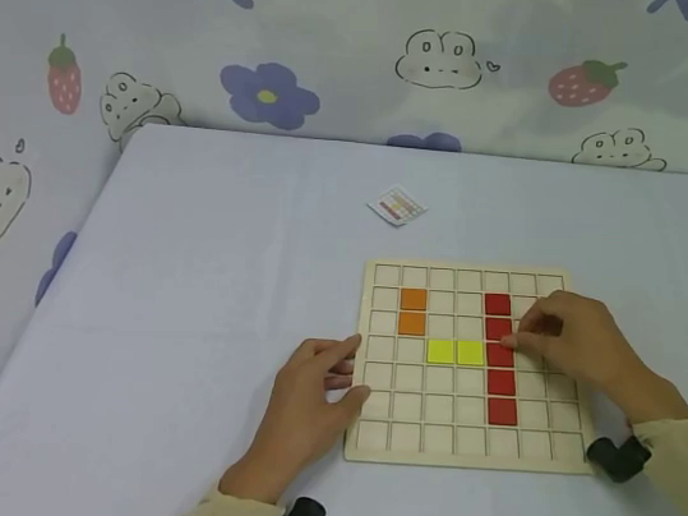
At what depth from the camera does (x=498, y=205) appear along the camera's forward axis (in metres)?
0.68

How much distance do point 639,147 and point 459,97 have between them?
234 millimetres

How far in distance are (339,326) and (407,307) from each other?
7.2 centimetres

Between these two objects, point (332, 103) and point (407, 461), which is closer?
point (407, 461)

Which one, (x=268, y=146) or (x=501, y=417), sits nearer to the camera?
(x=501, y=417)

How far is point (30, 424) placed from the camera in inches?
22.32

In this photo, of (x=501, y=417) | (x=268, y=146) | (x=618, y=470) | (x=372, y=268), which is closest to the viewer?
(x=618, y=470)

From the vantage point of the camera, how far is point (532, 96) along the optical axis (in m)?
0.62

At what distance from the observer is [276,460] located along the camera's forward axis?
0.47m

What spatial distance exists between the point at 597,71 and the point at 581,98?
1.74 inches

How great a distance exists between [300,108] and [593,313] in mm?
416

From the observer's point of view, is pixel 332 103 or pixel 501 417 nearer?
pixel 501 417

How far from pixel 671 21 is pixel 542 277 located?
0.31 meters

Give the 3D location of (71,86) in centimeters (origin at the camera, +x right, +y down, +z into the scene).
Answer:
(-27.5, -19.4, 61.5)

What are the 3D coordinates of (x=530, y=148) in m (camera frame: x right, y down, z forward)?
(0.232, -0.150, 0.706)

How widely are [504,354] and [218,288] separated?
29.4cm

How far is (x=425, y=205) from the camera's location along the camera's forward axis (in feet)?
2.24

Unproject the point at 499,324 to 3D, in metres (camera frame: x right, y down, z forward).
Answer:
(0.156, 0.074, 0.595)

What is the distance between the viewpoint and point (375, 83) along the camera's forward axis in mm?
644

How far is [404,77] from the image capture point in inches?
24.63

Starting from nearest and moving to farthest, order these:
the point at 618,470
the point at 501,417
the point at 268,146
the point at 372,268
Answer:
the point at 618,470 → the point at 501,417 → the point at 372,268 → the point at 268,146

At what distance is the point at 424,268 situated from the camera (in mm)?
638

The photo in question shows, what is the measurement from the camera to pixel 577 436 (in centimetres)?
54.0
